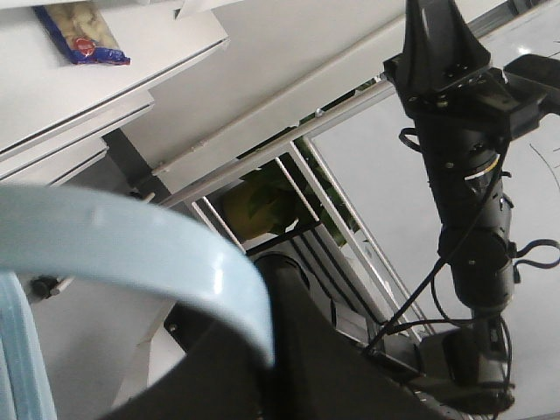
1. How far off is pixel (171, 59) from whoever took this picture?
88.3cm
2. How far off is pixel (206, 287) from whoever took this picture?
7.7cm
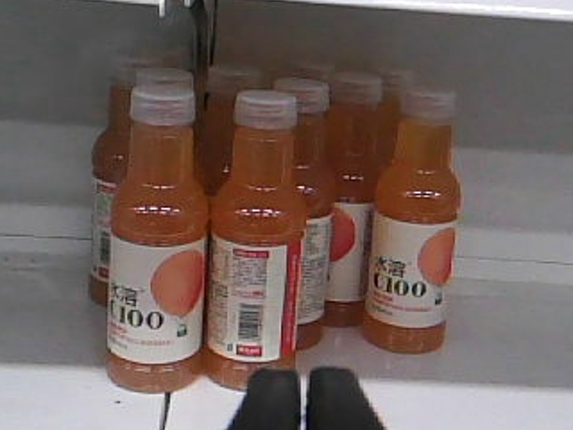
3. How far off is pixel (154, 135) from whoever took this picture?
55.1cm
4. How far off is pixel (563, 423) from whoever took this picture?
59.5cm
